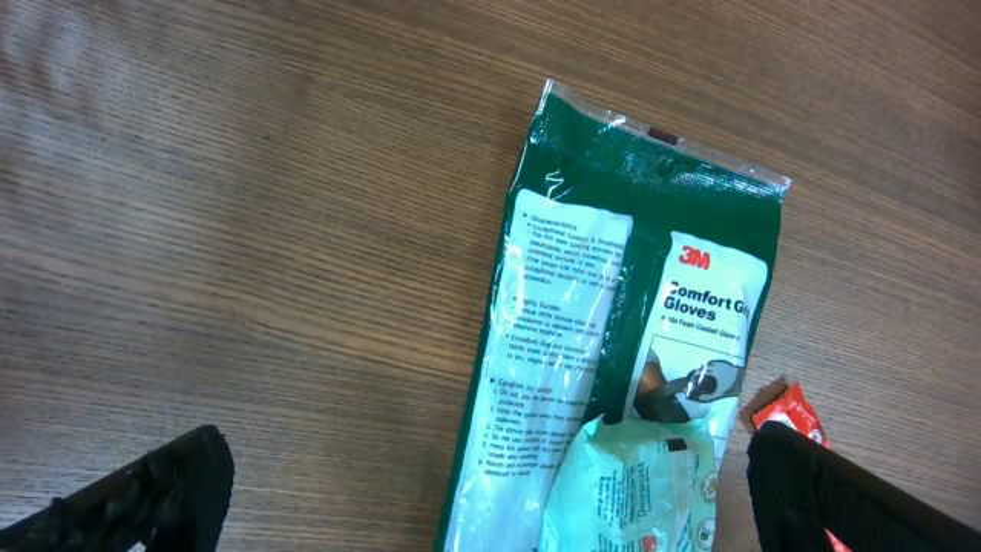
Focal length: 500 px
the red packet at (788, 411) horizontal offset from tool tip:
right 15 cm
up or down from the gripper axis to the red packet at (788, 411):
down
